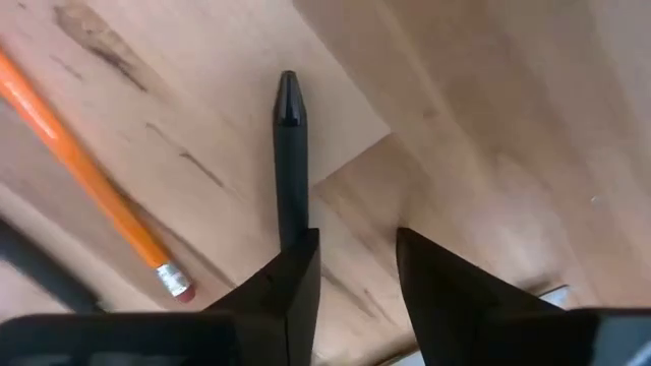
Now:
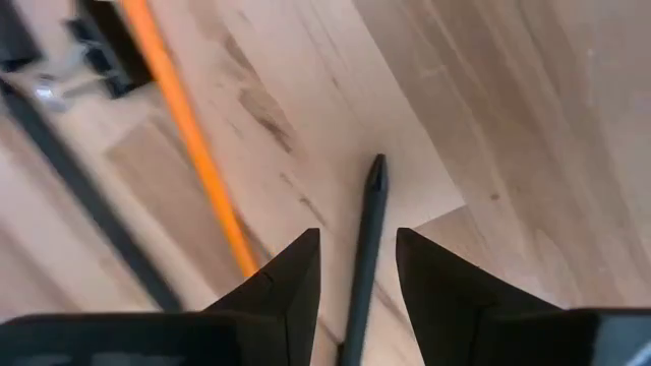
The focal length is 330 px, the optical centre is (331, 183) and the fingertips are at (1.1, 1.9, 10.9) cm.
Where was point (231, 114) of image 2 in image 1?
[52, 45]
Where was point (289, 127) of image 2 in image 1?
[132, 55]
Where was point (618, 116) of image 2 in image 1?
out of view
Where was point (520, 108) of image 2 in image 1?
out of view
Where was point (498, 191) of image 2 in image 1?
[435, 107]
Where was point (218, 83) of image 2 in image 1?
[19, 3]
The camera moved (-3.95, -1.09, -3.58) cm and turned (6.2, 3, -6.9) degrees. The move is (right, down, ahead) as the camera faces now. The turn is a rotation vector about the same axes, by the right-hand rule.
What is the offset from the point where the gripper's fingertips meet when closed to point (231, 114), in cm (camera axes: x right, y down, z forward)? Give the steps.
In image 1: (52, 45)
Lens distortion: small
With the camera's turn undone = (52, 45) rotated by (-6.2, -3, 6.9) degrees = (51, 47)
Disparity in x = 51 - 231 = -180 px
Pixels from centre = 51 - 331 = -280 px
Depth = (focal length × move right - pixels from centre × move ahead) / disparity = (330 × (-3.95) - (-280) × (-3.58)) / (-180) = (-1303.5 - 1002.4) / (-180) = -2305.9 / (-180) = 12.8 cm
Right of the camera = (x - centre x) × depth / focal length = (231 - 331) × 12.8 / 330 = -3.9 cm
Down from the camera = (y - centre y) × depth / focal length = (114 - 183) × 12.8 / 330 = -2.7 cm
From the fingertips = (right, down, depth) - fingertips = (-3.9, -2.7, 12.8) - (1.1, 1.9, 10.9) = (-5.0, -4.6, 1.9) cm
Between the fingers? no
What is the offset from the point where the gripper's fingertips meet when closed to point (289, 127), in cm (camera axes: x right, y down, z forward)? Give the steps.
In image 1: (132, 55)
Lens distortion: small
With the camera's turn undone = (132, 55) rotated by (-6.2, -3, 6.9) degrees = (131, 68)
Disparity in x = 131 - 289 = -158 px
Pixels from centre = 131 - 331 = -200 px
Depth = (focal length × move right - pixels from centre × move ahead) / disparity = (330 × (-3.95) - (-200) × (-3.58)) / (-158) = (-1303.5 - 716) / (-158) = -2019.5 / (-158) = 12.8 cm
Right of the camera = (x - centre x) × depth / focal length = (289 - 331) × 12.8 / 330 = -1.6 cm
Down from the camera = (y - centre y) × depth / focal length = (127 - 183) × 12.8 / 330 = -2.2 cm
From the fingertips = (right, down, depth) - fingertips = (-1.6, -2.2, 12.8) - (1.1, 1.9, 10.9) = (-2.7, -4.1, 1.9) cm
Between the fingers? no
